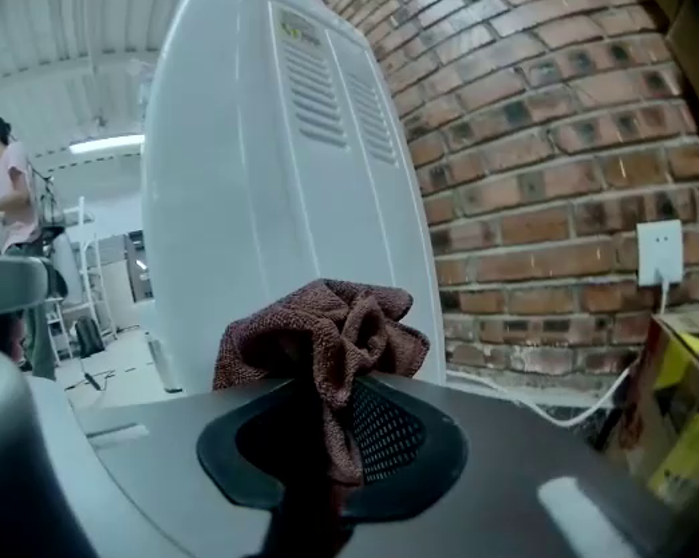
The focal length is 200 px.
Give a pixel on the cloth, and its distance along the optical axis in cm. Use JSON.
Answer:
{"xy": [327, 329], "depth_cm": 9.3}

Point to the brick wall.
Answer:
(532, 133)

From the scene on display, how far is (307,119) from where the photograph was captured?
12.4cm

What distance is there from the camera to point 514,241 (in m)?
0.28

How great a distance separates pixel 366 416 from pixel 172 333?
0.10 metres

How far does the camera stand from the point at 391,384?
3.45 inches

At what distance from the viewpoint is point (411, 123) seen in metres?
0.34

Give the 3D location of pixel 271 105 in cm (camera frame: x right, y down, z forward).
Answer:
(-5.1, -11.6, 10.2)

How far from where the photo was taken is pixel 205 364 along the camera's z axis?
0.08 m

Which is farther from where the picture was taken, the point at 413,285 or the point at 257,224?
the point at 413,285

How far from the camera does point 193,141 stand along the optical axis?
7.0cm

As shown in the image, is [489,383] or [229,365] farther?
[489,383]

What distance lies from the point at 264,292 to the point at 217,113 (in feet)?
0.34

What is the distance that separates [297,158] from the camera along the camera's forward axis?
11.7 centimetres

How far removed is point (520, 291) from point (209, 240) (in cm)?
41.8

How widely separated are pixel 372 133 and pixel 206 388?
0.26m

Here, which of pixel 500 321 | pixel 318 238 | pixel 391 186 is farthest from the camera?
pixel 500 321

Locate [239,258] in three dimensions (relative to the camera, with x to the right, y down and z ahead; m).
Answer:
(-0.053, -0.009, 0.089)

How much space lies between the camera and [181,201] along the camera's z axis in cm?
6.9

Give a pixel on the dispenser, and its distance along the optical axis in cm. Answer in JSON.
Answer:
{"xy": [265, 188], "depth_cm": 10.0}
